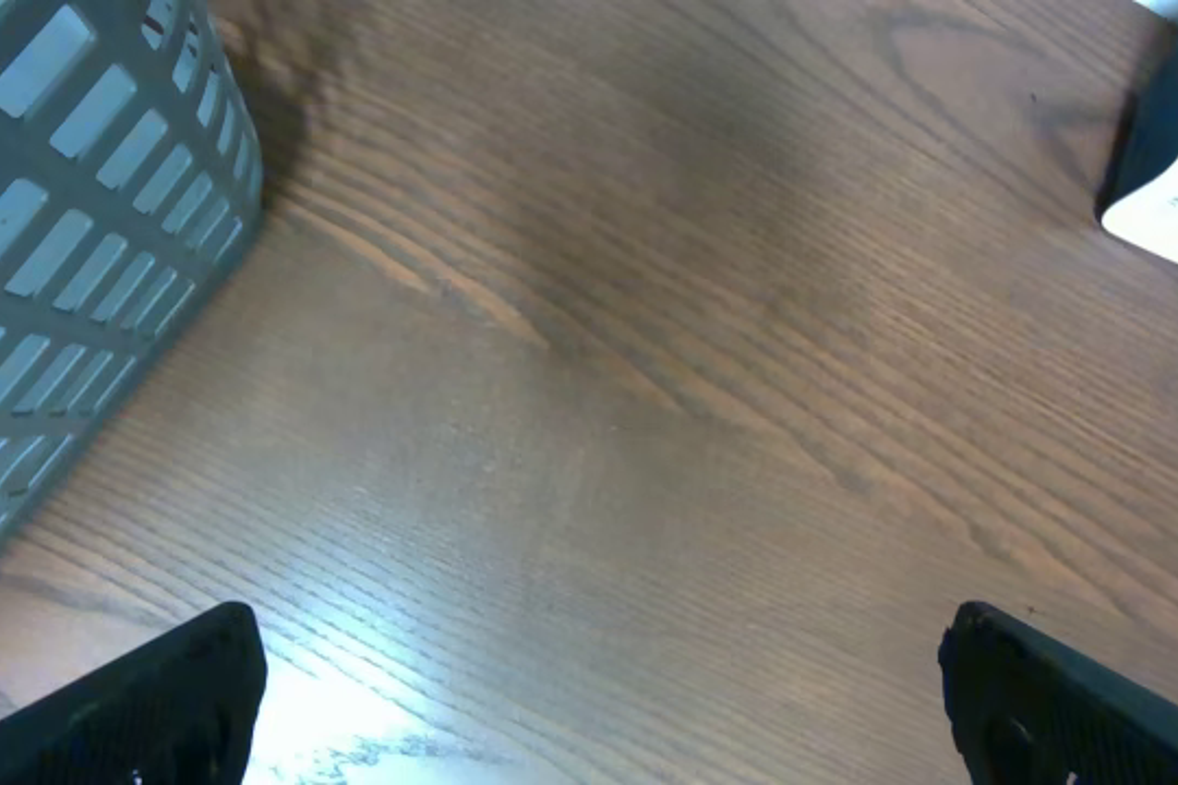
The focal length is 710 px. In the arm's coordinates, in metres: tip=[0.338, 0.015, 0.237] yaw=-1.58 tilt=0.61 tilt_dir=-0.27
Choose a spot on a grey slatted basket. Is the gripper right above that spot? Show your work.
Grey slatted basket: at (79, 151)
Going straight down, the gripper lands at: (501, 534)
Error right in the picture ≈ -0.114 m
Error up in the picture ≈ 0.102 m
Picture right, in the arm's axes = (cos(yaw), sin(yaw)) = (cos(-1.58), sin(-1.58)) = (-0.009, -1.000)
Picture up, in the arm's axes = (-sin(yaw), cos(yaw)) = (1.000, -0.009)
Move = error right * picture right + error up * picture up = -0.114 * (-0.009, -1.000) + 0.102 * (1.000, -0.009) = (0.103, 0.113) m
New position = tip + move = (0.338, 0.015) + (0.103, 0.113) = (0.441, 0.128) m
Length of the move = sqrt(0.103^2 + 0.113^2) = 0.153 m
Lined up (within 0.02 m)? 0.153 >= 0.02, so no
